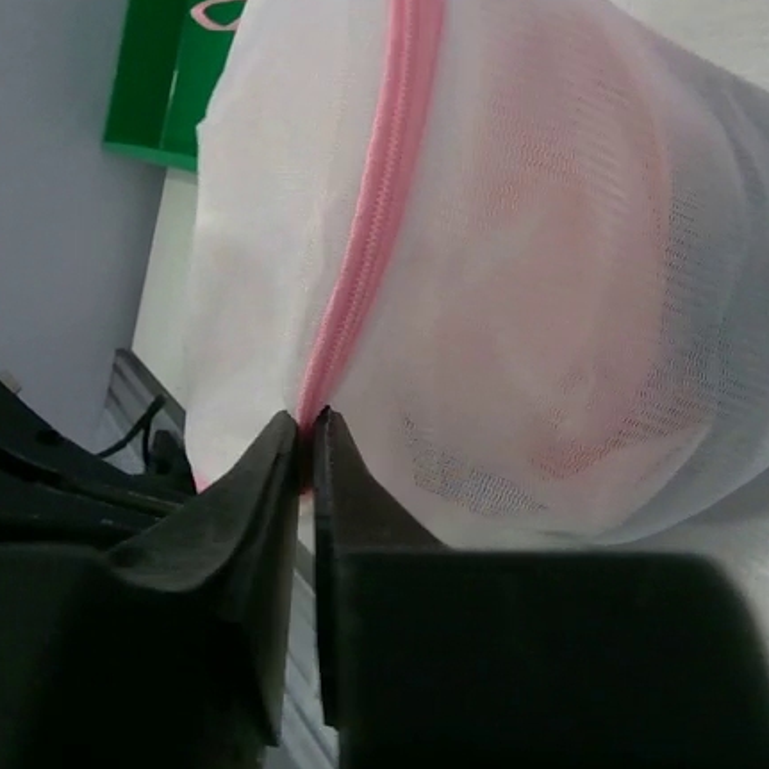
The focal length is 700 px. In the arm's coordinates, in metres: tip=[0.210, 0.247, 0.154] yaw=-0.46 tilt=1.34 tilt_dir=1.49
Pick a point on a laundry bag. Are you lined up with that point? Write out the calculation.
Laundry bag: at (511, 232)
Going straight down, the gripper lands at: (705, 458)
Error right in the image ≈ 0.036 m (measured in the arm's xy plane; from this camera angle, the point appears left of the landing spot)
Error up in the image ≈ 0.038 m
Image right, in the arm's axes = (cos(yaw), sin(yaw)) = (cos(-0.46), sin(-0.46)) = (0.896, -0.444)
Image up, in the arm's axes = (-sin(yaw), cos(yaw)) = (0.444, 0.896)
Move = error right × image right + error up × image up = 0.036 × (0.896, -0.444) + 0.038 × (0.444, 0.896) = (0.049, 0.018) m
New position = tip + move = (0.210, 0.247) + (0.049, 0.018) = (0.259, 0.265) m
Length of the move = √(0.049² + 0.018²) = 0.052 m
Lined up (within 0.02 m)? 0.052 ≥ 0.02, so no
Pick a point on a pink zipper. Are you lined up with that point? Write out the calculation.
Pink zipper: at (416, 13)
Going straight down, the gripper lands at: (705, 458)
Error right in the image ≈ 0.046 m (measured in the arm's xy plane; from this camera angle, the point appears left of the landing spot)
Error up in the image ≈ 0.070 m
Image right, in the arm's axes = (cos(yaw), sin(yaw)) = (cos(-0.46), sin(-0.46)) = (0.896, -0.444)
Image up, in the arm's axes = (-sin(yaw), cos(yaw)) = (0.444, 0.896)
Move = error right × image right + error up × image up = 0.046 × (0.896, -0.444) + 0.070 × (0.444, 0.896) = (0.072, 0.042) m
New position = tip + move = (0.210, 0.247) + (0.072, 0.042) = (0.282, 0.289) m
Length of the move = √(0.072² + 0.042²) = 0.083 m
Lined up (within 0.02 m)? 0.083 ≥ 0.02, so no
